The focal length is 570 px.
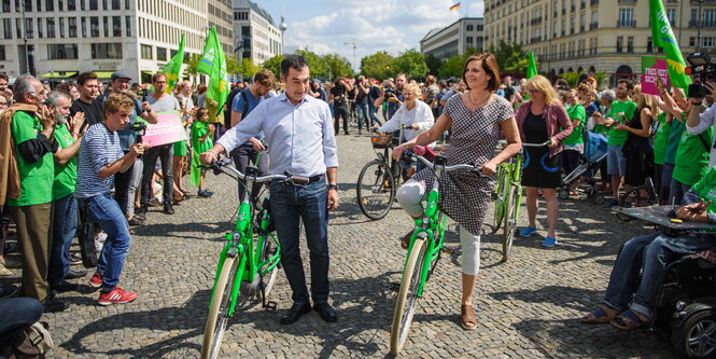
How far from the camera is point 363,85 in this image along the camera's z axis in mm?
21000

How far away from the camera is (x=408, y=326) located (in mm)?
4102

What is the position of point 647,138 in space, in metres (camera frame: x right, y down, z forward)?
(4.59, -0.65, 9.09)

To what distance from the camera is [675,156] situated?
23.6 ft

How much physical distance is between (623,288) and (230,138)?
3.18 meters

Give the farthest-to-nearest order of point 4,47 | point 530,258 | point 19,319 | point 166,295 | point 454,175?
point 4,47, point 530,258, point 166,295, point 454,175, point 19,319

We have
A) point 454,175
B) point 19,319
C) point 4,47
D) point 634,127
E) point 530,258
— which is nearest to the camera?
point 19,319

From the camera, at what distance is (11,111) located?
4555mm

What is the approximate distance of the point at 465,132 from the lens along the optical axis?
4441 millimetres

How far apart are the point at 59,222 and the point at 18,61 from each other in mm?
77504

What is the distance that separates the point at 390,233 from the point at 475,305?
105 inches

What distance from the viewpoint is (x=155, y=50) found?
74375 millimetres

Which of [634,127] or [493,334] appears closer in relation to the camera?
[493,334]

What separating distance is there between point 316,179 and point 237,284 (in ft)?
3.47

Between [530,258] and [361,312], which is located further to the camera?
[530,258]

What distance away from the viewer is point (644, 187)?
8469mm

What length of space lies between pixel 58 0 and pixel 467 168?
79.7 m

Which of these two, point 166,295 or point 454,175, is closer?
point 454,175

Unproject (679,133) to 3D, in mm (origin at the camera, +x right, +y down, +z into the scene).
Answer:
(4195, -603, 7469)

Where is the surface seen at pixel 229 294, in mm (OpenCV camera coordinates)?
(-853, 767, 3818)

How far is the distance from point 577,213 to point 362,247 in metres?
3.99

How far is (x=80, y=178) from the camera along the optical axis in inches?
201

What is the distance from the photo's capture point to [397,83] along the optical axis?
13.8m
